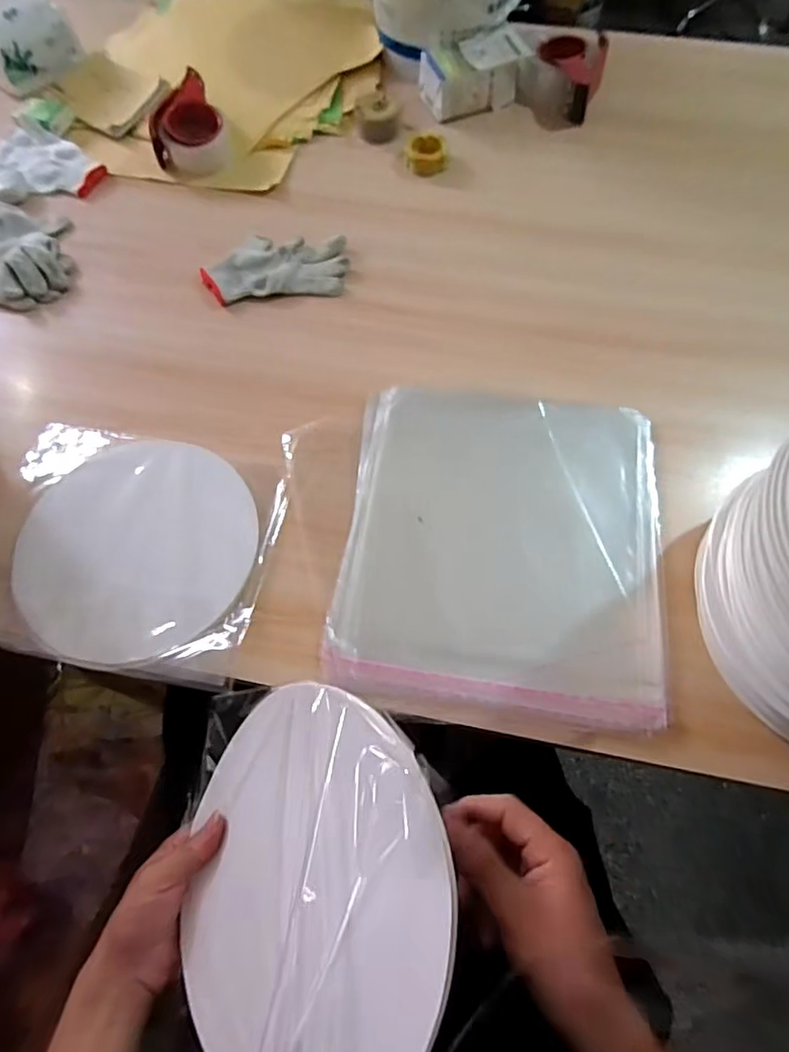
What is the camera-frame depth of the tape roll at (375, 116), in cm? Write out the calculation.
Opposite edges: (377, 93), (377, 145)
True size across the line of sight ≈ 8.0 cm
Apparent size = 145 - 93 = 52 px
Focal length ≈ 560 px
Depth = focal length · true size / apparent size = 560 · 8.0 / 52 = 86.2 cm
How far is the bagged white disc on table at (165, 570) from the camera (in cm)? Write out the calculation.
Opposite edges: (15, 539), (263, 574)
True size across the line of sight ≈ 25.8 cm
Apparent size = √((263 - 15)² + (574 - 539)²) = 250 px
Depth = focal length · true size / apparent size = 560 · 25.8 / 250 = 57.8 cm
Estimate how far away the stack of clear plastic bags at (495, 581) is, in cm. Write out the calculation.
Opposite edges: (325, 622), (663, 620)
True size across the line of sight ≈ 35.4 cm
Apparent size = √((663 - 325)² + (622 - 620)²) = 338 px
Depth = focal length · true size / apparent size = 560 · 35.4 / 338 = 58.7 cm
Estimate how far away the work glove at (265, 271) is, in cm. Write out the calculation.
Opposite edges: (200, 275), (349, 261)
True size across the line of sight ≈ 20.1 cm
Apparent size = √((349 - 200)² + (275 - 261)²) = 150 px
Depth = focal length · true size / apparent size = 560 · 20.1 / 150 = 75.0 cm
